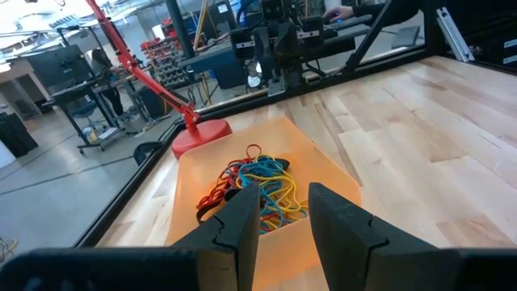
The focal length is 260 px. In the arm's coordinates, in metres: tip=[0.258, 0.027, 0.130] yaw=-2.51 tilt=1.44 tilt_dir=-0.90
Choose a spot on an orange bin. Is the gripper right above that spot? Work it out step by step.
Orange bin: at (287, 258)
Spot straight below the gripper: below the picture
Gap right in the picture ≈ -0.022 m
Gap up in the picture ≈ 0.060 m
Picture right, in the arm's axes = (cos(yaw), sin(yaw)) = (cos(-2.51), sin(-2.51)) = (-0.807, -0.590)
Picture up, in the arm's axes = (-sin(yaw), cos(yaw)) = (0.590, -0.807)
Move = gap right × picture right + gap up × picture up = -0.022 × (-0.807, -0.590) + 0.060 × (0.590, -0.807) = (0.053, -0.035) m
New position = tip + move = (0.258, 0.027) + (0.053, -0.035) = (0.311, -0.008) m
Distance to move = √(0.053² + (-0.035)²) = 0.064 m
Lined up (within 0.02 m)? 0.064 ≥ 0.02, so no
